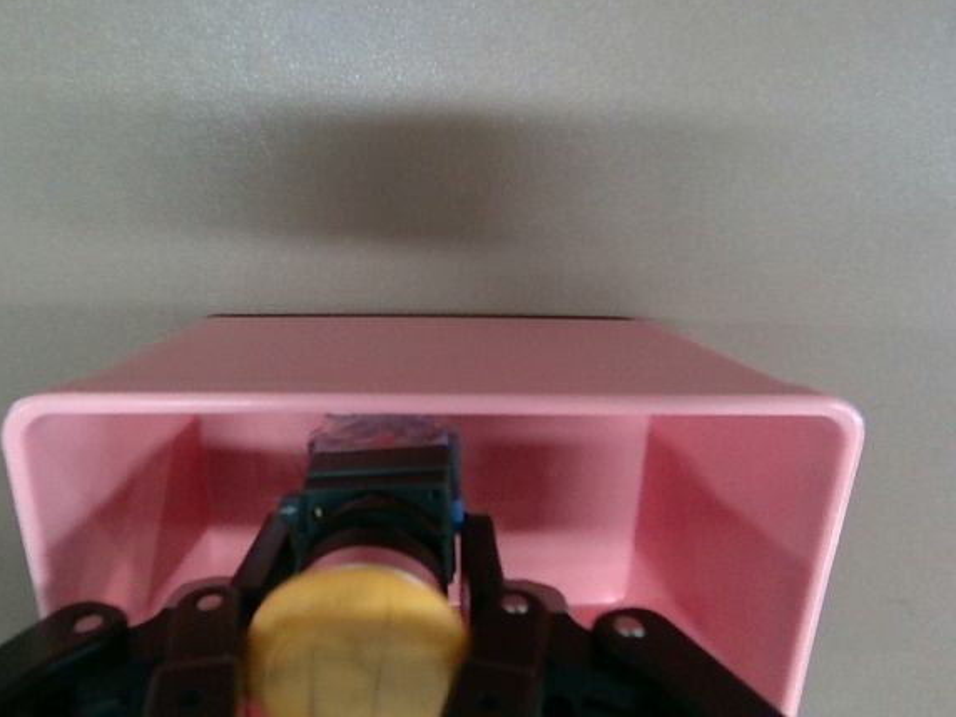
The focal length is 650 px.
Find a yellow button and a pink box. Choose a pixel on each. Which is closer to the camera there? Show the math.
Yellow button: at (356, 640), depth ~ 10.3 cm
Pink box: at (756, 483), depth ~ 14.0 cm
Comparison: 10.3 < 14.0
Closer: yellow button
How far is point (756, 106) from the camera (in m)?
0.166
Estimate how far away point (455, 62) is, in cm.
16.0
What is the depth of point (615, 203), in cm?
17.1
